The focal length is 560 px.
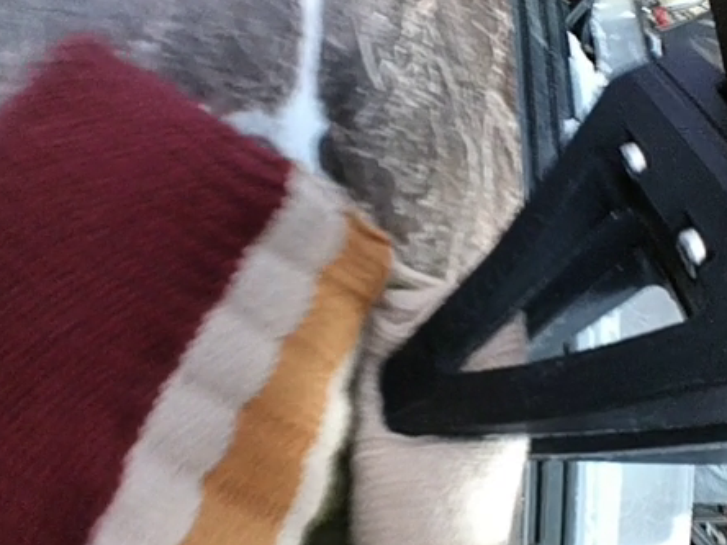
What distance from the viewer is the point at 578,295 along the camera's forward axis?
9.6cm

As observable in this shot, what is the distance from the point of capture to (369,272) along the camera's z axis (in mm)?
112

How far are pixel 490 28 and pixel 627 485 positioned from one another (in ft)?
0.83

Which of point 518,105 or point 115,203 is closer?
point 115,203

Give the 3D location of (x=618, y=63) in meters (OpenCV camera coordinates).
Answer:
(0.197, -0.166, 0.388)

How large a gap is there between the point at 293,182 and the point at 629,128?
0.06 metres

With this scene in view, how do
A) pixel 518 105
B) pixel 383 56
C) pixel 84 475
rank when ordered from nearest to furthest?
1. pixel 84 475
2. pixel 383 56
3. pixel 518 105

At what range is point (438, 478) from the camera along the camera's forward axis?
0.306 ft

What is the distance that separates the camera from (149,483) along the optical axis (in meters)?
0.07

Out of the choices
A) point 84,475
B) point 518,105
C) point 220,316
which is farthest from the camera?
point 518,105

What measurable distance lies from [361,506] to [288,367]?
30 millimetres

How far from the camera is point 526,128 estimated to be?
212mm

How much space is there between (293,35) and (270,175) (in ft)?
0.12

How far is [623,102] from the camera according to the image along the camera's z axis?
86 mm

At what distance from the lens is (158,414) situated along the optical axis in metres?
0.08

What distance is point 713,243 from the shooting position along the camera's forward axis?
6.5cm

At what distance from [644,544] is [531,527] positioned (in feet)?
0.69

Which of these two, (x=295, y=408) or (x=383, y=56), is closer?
(x=295, y=408)

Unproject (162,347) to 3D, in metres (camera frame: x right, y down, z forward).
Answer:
(-0.030, 0.011, 0.079)

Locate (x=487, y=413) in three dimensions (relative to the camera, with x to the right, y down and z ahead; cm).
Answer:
(2.0, 2.3, 8.6)

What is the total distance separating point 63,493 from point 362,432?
0.06m

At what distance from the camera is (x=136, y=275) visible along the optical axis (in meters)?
0.08
